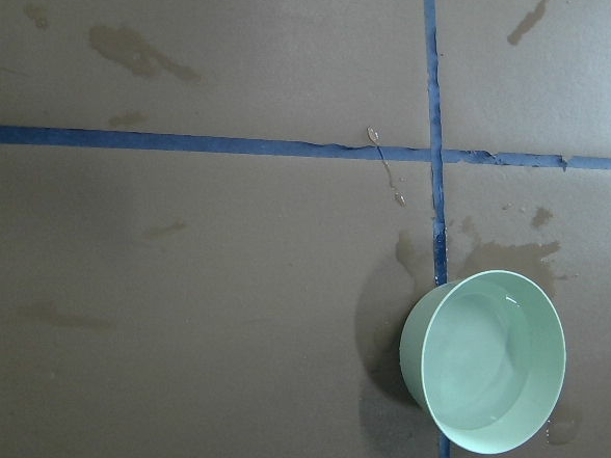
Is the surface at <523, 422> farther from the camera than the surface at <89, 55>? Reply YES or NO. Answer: YES
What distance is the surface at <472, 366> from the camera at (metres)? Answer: 0.354
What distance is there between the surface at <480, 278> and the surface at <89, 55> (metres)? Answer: 0.286
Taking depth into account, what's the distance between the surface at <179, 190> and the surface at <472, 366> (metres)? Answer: 0.242
